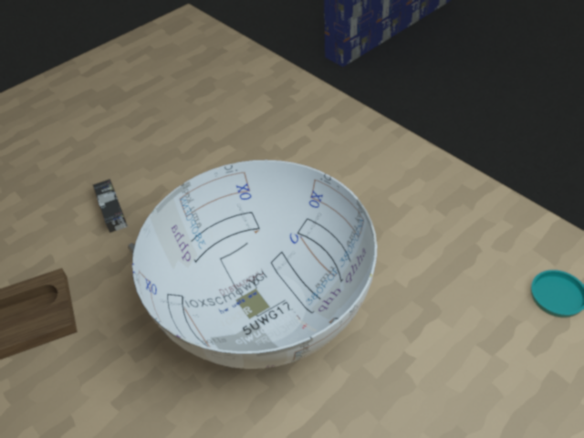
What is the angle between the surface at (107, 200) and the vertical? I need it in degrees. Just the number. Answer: 90
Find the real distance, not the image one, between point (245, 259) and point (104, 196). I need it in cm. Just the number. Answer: 19
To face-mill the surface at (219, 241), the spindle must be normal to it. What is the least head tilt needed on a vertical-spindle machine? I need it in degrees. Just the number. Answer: 48
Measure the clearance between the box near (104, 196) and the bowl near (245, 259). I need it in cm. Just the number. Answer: 11
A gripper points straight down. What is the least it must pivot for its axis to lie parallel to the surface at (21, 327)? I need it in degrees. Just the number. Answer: 90
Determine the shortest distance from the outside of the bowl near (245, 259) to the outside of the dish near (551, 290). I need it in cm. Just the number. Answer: 17
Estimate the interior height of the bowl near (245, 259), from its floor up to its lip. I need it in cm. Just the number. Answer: 10
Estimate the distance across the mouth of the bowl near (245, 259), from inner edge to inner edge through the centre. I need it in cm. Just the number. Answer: 21
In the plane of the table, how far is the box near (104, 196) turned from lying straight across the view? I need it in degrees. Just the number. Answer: 65
